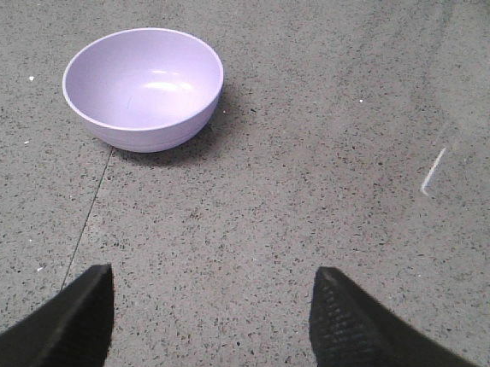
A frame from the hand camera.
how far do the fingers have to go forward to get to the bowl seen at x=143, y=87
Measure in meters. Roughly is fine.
0.32 meters in the pointing direction.
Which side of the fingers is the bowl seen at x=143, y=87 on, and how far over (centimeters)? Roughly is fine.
Approximately 7 centimeters left.
